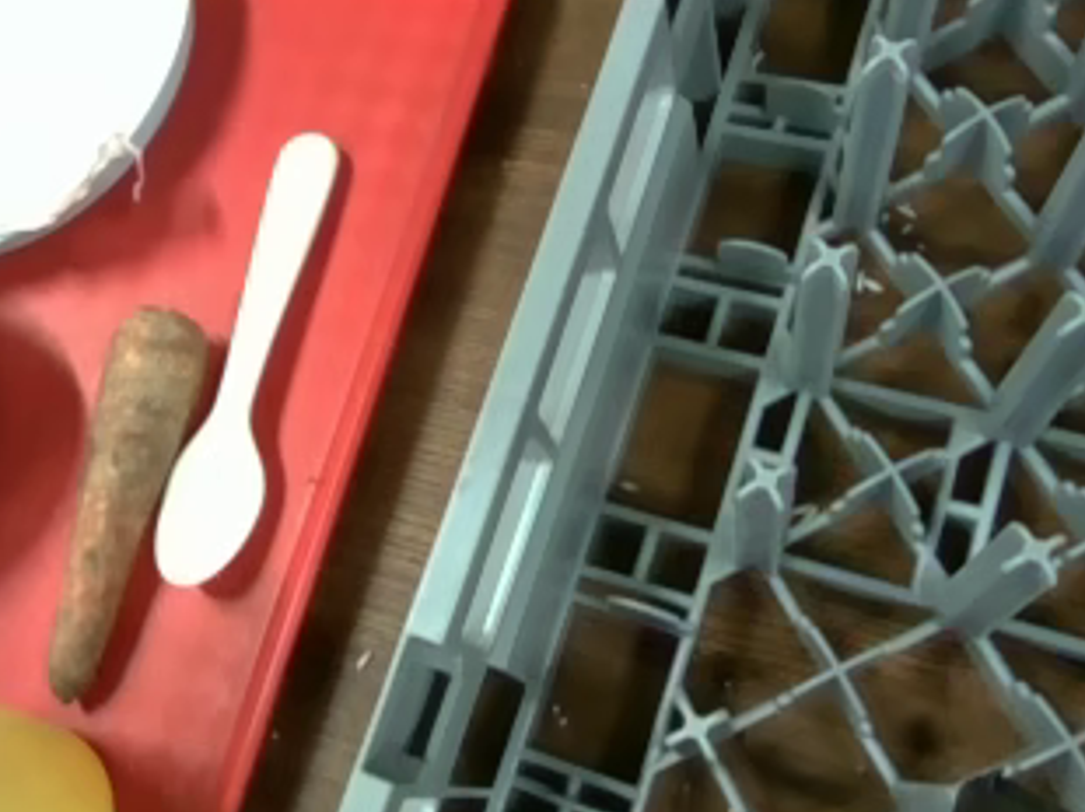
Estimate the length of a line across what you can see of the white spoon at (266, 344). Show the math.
Real size ≈ 15.6 cm
Opposite edges: (183, 587), (335, 143)
Size in the image = sqrt((335 - 183)^2 + (587 - 143)^2) = 469 px
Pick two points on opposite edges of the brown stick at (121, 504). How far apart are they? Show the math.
Real size ≈ 12.3 cm
Opposite edges: (73, 700), (169, 313)
Size in the image = sqrt((169 - 73)^2 + (700 - 313)^2) = 399 px
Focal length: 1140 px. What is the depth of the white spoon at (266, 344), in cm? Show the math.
Distance from the camera = focal length * real size / size in the image = 1140 * 15.6 / 469 = 37.9 cm
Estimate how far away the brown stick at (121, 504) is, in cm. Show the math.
Distance from the camera = focal length * real size / size in the image = 1140 * 12.3 / 399 = 35.1 cm
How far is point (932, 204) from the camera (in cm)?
33.0
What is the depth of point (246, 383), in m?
0.364
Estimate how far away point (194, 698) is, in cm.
34.5
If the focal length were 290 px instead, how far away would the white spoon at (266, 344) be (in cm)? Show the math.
Distance from the camera = focal length * real size / size in the image = 290 * 15.6 / 469 = 9.6 cm
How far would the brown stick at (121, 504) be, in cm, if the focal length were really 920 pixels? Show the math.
Distance from the camera = focal length * real size / size in the image = 920 * 12.3 / 399 = 28.4 cm
